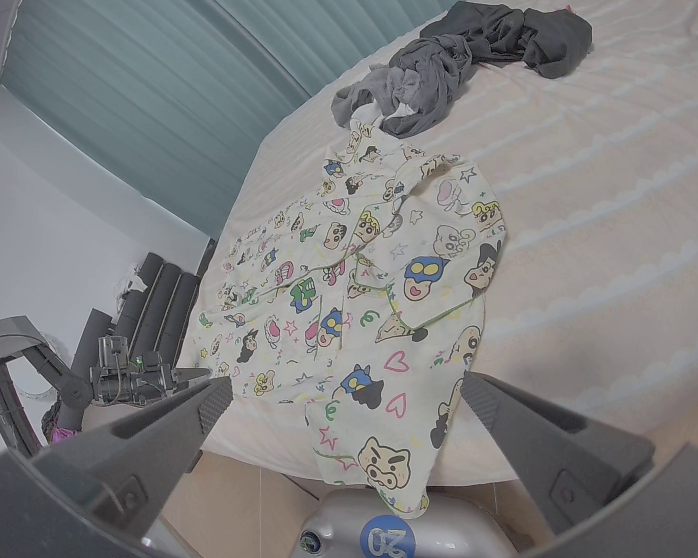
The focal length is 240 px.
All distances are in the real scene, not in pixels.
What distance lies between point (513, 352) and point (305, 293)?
279 millimetres

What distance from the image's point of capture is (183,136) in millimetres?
1394

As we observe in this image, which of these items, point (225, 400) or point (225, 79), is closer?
point (225, 400)

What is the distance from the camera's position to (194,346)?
1.854ft

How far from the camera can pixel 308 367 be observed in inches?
11.75

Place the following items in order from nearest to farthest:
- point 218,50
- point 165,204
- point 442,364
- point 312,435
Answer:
point 442,364 < point 312,435 < point 218,50 < point 165,204

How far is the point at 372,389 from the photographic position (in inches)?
9.09

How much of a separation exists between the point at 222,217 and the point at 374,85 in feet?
7.080

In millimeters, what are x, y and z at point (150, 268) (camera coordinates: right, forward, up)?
(-1663, 1688, 55)

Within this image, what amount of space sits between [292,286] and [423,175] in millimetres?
260

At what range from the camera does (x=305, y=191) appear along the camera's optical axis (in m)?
0.555

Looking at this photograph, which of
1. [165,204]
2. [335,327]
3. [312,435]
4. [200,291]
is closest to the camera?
[312,435]

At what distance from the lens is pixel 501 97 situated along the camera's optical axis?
0.985 feet

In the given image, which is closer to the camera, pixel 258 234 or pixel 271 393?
pixel 271 393

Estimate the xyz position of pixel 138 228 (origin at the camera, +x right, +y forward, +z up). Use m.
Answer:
(-1.824, 1.665, 0.401)

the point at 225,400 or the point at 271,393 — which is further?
the point at 271,393

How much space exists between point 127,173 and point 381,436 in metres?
2.546

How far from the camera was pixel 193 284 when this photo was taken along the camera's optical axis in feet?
6.562

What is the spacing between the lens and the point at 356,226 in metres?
0.357

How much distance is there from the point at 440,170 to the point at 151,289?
2209 mm

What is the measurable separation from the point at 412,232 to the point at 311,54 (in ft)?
4.860

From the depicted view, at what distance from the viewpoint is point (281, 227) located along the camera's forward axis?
541mm

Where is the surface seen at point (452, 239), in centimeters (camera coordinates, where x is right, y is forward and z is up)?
(11.6, 26.0, 4.3)
